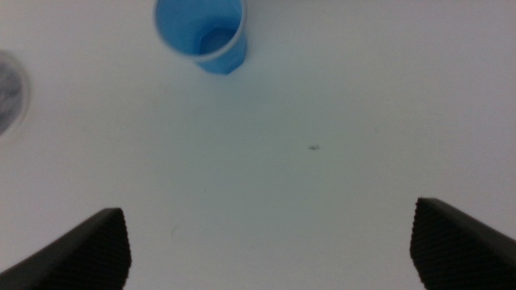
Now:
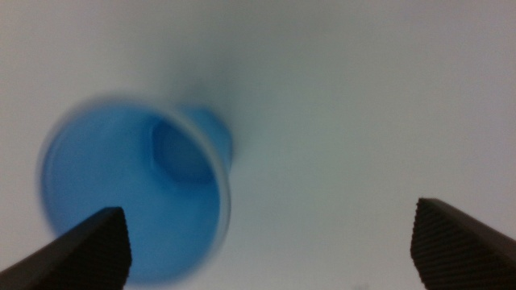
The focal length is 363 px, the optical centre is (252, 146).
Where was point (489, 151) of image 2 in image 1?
[404, 71]
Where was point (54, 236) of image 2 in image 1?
[139, 100]
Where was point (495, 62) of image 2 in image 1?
[407, 23]
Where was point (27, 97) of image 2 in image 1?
[148, 19]
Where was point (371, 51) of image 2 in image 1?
[340, 13]
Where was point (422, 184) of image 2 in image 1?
[365, 87]
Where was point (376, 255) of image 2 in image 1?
[335, 131]
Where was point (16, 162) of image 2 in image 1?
[130, 54]
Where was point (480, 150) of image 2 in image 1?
[399, 70]
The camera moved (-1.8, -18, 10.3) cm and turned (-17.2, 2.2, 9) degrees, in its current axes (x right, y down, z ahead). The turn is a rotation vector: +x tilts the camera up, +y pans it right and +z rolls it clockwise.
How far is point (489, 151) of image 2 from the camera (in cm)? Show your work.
In image 1: (404, 71)
Lens distortion: small
Without the rotation = (404, 71) rotated by (17.2, -2.2, -9) degrees = (382, -77)
Disparity in y = -77 − 151 = -228 px
Pixels from centre = -77 − 146 = -223 px
Depth = (focal length × move down − pixels from centre × move ahead) ÷ disparity = (363 × (-18) − (-223) × 10.3) ÷ (-228) = (-6534 − (-2296.9)) ÷ (-228) = -4237.1 ÷ (-228) = 18.6 cm
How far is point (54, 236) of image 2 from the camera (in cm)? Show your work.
In image 1: (139, 100)
Lens distortion: small
Without the rotation = (139, 100) rotated by (17.2, -2.2, -9) degrees = (98, 2)
Disparity in y = 2 − 236 = -234 px
Pixels from centre = 2 − 146 = -144 px
Depth = (focal length × move down − pixels from centre × move ahead) ÷ disparity = (363 × (-18) − (-144) × 10.3) ÷ (-234) = (-6534 − (-1483.2)) ÷ (-234) = -5050.8 ÷ (-234) = 21.6 cm
